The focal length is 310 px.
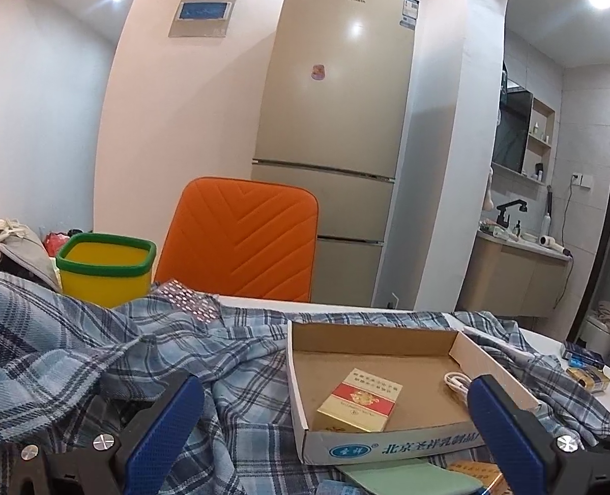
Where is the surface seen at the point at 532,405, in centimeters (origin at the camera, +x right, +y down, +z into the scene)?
(22.8, 15.4, 22.1)

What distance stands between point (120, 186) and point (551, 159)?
275.8 centimetres

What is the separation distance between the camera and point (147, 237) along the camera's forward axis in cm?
155.5

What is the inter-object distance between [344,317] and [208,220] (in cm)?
40.1

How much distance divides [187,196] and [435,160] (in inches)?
42.69

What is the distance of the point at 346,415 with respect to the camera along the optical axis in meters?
0.225

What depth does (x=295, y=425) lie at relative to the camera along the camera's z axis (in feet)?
0.685

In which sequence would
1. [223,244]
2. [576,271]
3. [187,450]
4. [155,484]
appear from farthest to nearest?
[576,271] > [223,244] > [187,450] > [155,484]

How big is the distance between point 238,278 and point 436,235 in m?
0.933

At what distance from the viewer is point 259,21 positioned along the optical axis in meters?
1.332

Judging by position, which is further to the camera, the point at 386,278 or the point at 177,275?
the point at 386,278

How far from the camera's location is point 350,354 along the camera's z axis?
0.370m

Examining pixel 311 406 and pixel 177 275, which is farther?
pixel 177 275

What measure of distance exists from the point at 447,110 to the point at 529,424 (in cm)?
145.0

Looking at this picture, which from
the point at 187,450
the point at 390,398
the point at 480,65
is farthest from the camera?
the point at 480,65

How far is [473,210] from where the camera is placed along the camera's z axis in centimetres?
126.1

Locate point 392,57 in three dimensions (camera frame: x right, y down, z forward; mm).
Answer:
(307, -732, 995)

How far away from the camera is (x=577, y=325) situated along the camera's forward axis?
4.641 feet

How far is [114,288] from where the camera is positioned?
12.77 inches

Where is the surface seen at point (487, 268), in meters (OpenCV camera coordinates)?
(0.890, 0.084, 1.344)

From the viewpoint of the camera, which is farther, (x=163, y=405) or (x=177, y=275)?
(x=177, y=275)

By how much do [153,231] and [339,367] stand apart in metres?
1.509

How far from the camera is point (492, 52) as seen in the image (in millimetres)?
1072
